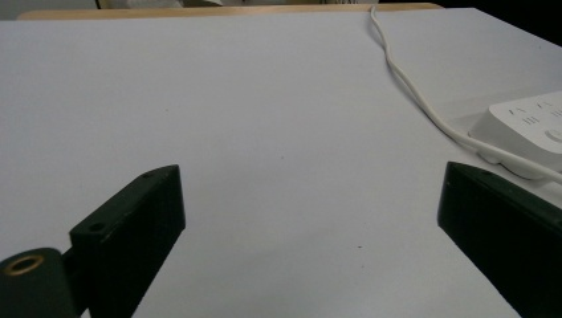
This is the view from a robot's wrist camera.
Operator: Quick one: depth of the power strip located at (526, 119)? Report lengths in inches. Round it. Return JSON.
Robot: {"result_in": 10}
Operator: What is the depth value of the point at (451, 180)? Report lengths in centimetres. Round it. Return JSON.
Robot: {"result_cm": 9}
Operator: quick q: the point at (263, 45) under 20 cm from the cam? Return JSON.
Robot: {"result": false}
